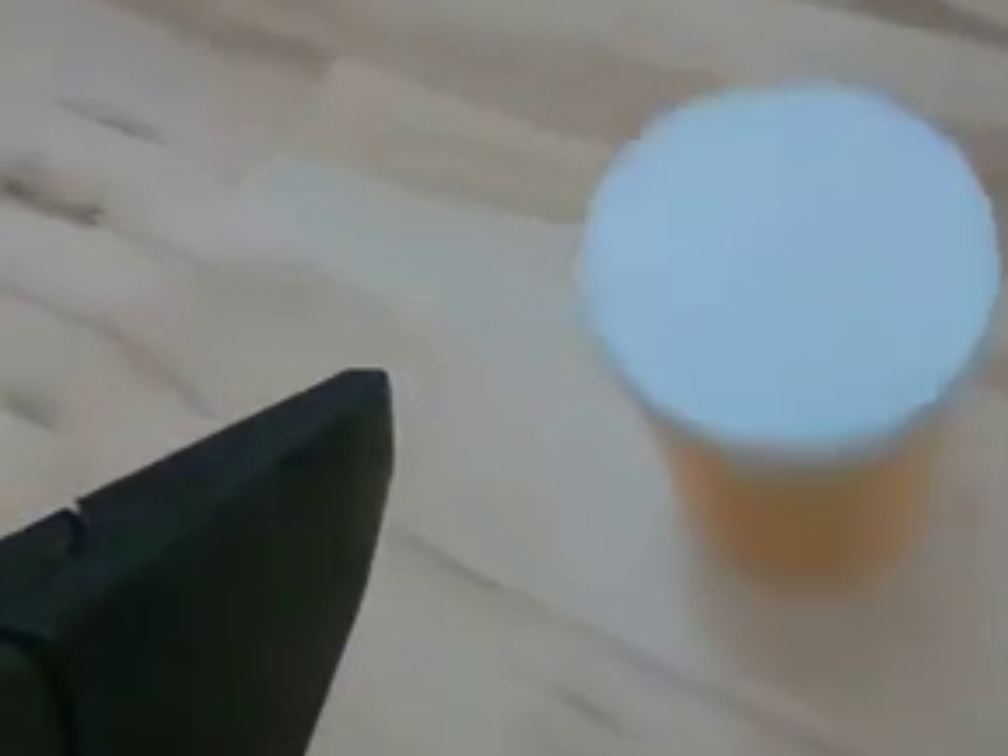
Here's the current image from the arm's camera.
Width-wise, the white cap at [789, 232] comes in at 0.044 metres.
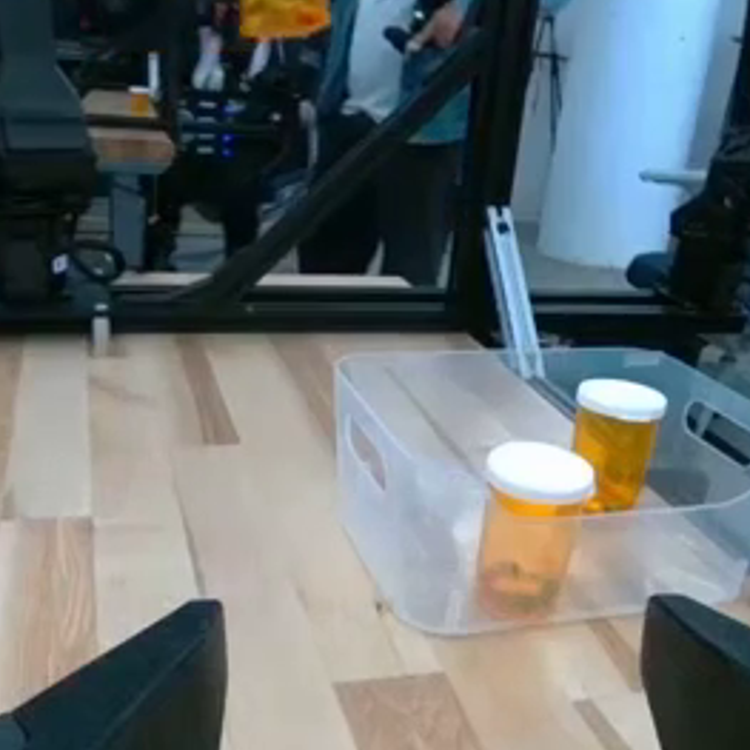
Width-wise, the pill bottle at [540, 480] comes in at 0.037 metres.
